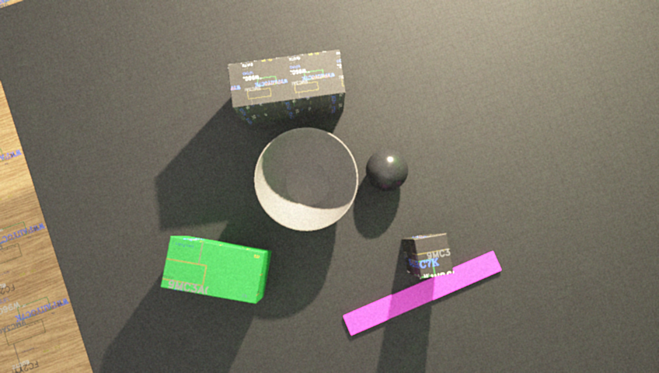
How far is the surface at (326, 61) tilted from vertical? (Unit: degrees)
90 deg
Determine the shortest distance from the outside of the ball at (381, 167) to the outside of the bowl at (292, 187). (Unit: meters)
0.02 m
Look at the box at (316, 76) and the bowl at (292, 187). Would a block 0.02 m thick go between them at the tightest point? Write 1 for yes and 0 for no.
1
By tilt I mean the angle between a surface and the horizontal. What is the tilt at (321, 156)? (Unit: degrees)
45 deg
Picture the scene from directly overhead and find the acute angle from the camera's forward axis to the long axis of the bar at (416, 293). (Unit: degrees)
67 deg
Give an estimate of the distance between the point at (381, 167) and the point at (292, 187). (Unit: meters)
0.13 m
